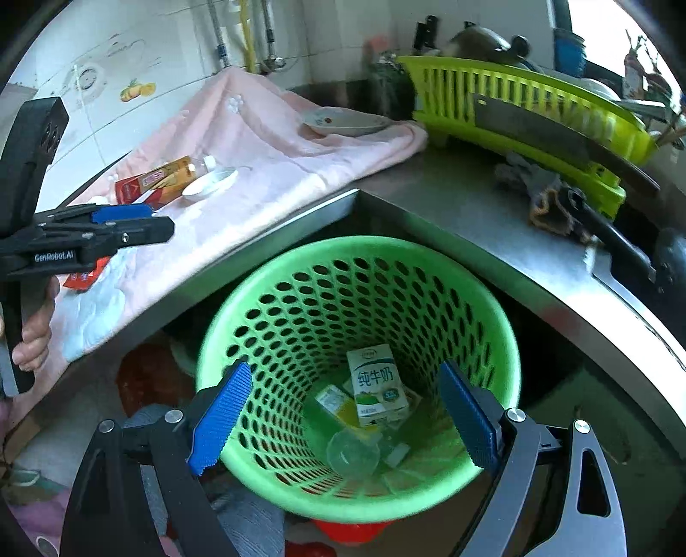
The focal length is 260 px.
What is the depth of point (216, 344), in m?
0.217
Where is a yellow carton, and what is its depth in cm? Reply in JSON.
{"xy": [339, 403], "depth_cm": 35.2}
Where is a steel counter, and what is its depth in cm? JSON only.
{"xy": [493, 240], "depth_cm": 22.3}
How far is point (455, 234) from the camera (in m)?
0.235
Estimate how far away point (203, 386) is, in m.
0.184
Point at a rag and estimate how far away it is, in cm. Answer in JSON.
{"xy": [540, 197], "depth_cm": 22.3}
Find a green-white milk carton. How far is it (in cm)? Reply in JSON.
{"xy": [377, 386], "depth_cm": 32.9}
